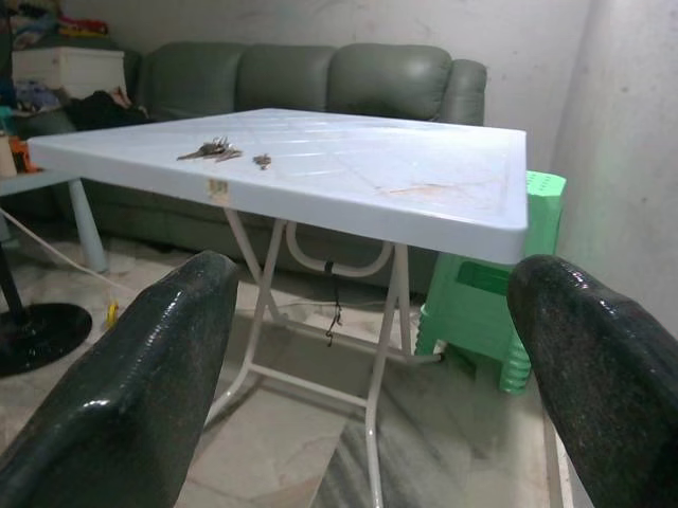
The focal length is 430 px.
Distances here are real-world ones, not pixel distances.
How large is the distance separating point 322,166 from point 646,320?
22.17 inches

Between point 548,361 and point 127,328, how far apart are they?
7.7 centimetres

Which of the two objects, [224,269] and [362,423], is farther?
[362,423]

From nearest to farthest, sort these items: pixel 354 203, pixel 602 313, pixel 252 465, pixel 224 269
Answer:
pixel 602 313 < pixel 224 269 < pixel 354 203 < pixel 252 465

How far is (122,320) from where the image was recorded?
6.9 cm

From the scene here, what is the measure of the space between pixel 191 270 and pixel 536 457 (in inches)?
44.66

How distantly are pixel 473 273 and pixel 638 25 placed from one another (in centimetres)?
71.7

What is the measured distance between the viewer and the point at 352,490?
2.976 ft

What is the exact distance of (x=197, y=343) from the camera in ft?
0.246

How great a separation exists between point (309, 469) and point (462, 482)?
33.4 centimetres

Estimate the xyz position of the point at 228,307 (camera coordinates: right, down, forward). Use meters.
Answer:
(-0.024, 0.014, 0.095)

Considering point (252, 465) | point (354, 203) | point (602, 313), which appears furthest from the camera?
point (252, 465)

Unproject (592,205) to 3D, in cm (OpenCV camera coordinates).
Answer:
(65.3, -10.0, 109.3)

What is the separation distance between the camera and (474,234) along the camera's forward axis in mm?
439

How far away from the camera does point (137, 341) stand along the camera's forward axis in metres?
0.063

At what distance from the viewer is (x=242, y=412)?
1.091 metres

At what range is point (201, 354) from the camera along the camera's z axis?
0.077m

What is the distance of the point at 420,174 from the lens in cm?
59.1

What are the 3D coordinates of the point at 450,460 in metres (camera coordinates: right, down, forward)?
(0.260, 0.493, 0.977)

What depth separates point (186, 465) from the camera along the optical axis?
0.076 metres

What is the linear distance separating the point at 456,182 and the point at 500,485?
0.734 meters

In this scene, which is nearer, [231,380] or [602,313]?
[602,313]
